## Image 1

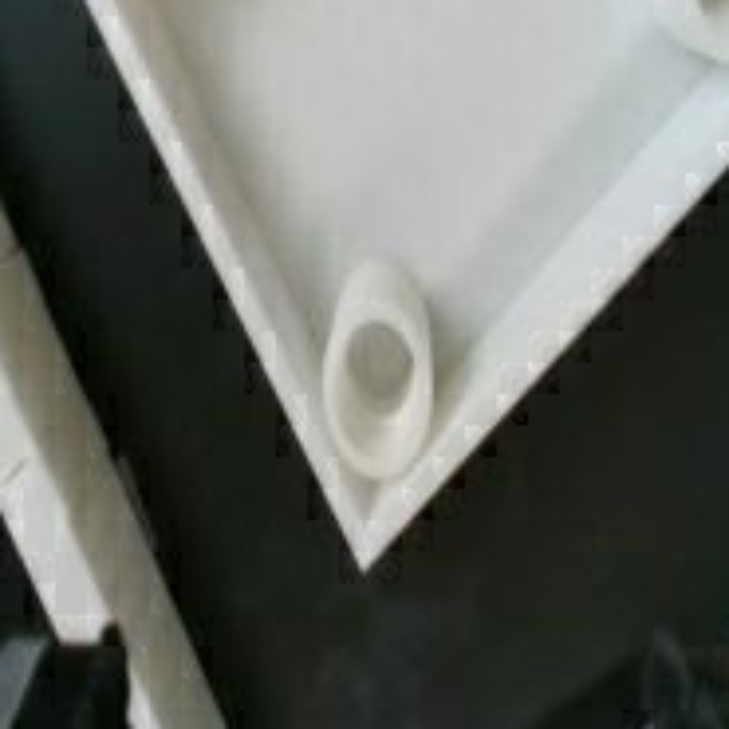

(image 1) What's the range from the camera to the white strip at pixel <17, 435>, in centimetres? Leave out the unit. 20.3
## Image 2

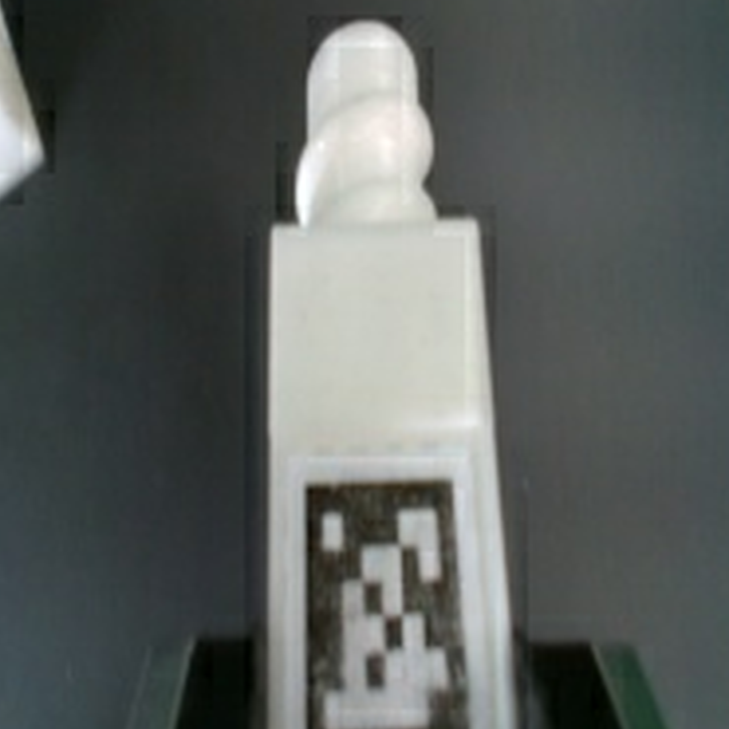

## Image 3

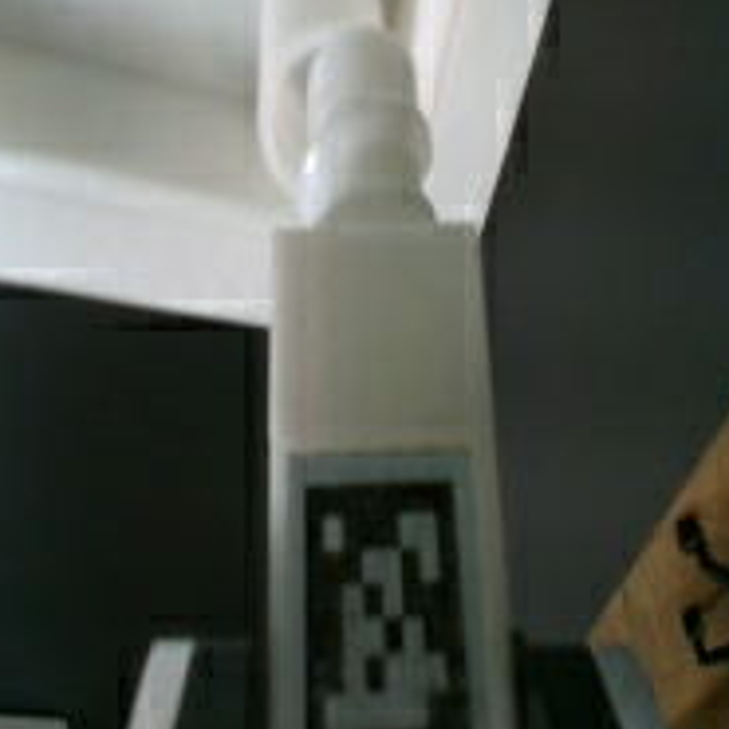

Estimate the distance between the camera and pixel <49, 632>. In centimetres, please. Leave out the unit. 31.8
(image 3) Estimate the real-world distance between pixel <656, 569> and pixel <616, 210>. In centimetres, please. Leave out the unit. 175.5
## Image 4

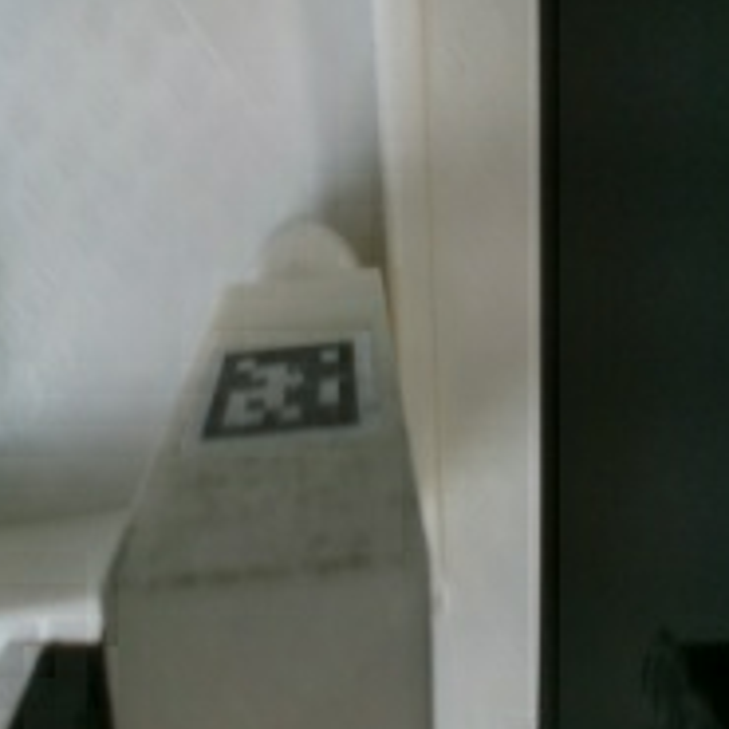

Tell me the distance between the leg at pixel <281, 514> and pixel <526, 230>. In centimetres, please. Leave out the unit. 7.2
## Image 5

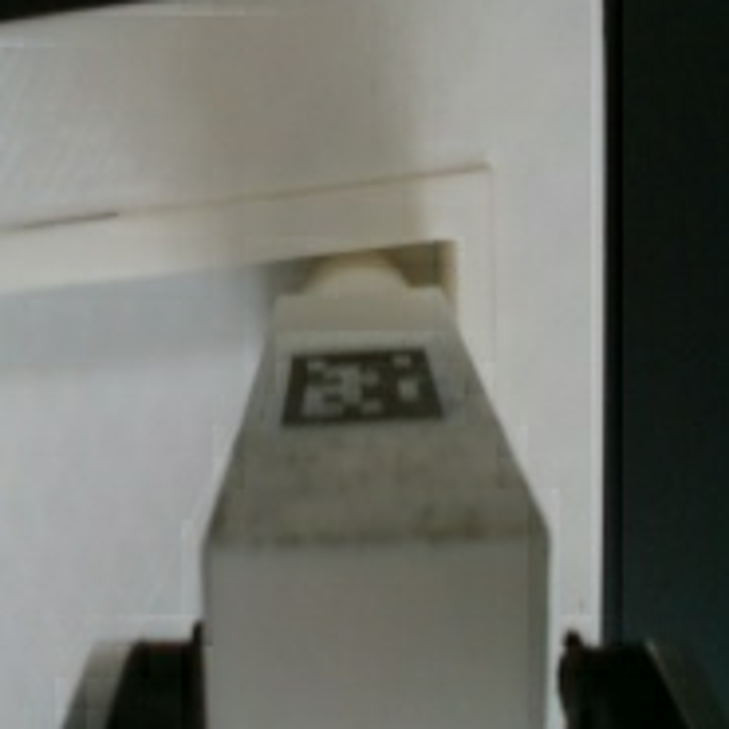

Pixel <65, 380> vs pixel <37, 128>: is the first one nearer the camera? No
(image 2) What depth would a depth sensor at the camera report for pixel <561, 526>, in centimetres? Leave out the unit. 18.2
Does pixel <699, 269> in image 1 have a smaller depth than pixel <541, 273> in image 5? No
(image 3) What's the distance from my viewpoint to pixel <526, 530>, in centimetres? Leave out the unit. 30.2
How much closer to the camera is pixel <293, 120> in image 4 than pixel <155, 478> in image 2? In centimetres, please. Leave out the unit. 2.8
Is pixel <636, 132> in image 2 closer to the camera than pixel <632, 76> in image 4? No
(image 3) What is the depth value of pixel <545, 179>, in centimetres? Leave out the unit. 20.5
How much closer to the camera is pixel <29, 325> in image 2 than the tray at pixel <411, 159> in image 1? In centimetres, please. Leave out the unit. 3.9
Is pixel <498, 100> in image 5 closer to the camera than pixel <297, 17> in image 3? Yes
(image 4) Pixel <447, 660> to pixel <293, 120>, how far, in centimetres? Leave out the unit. 7.3
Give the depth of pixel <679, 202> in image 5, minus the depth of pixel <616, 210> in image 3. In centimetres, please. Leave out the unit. -7.3
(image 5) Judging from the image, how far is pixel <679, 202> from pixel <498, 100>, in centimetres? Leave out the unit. 5.6
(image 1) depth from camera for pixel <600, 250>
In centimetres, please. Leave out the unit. 18.2
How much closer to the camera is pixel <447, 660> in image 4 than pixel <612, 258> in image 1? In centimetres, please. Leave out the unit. 4.4
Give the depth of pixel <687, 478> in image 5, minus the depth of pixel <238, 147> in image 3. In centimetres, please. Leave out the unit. -2.5
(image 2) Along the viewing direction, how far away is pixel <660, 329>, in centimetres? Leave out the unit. 18.8
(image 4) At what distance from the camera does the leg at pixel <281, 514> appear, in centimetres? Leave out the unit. 6.0
